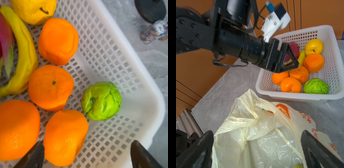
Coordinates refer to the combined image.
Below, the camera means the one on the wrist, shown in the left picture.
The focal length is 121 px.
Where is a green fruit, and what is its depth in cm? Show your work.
Pixel: (101, 100)
Edge pixels: (82, 110), (119, 92)
Size in the image = sqrt((119 - 82)**2 + (110 - 92)**2) = 41 px
True size ~ 6.9 cm
Distance from the camera = focal length * true size / size in the image = 121 * 6.9 / 41 = 20.4 cm
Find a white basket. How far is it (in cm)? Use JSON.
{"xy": [156, 101], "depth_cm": 18.9}
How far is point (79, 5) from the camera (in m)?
0.211
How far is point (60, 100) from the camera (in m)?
0.189
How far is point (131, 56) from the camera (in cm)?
19.0
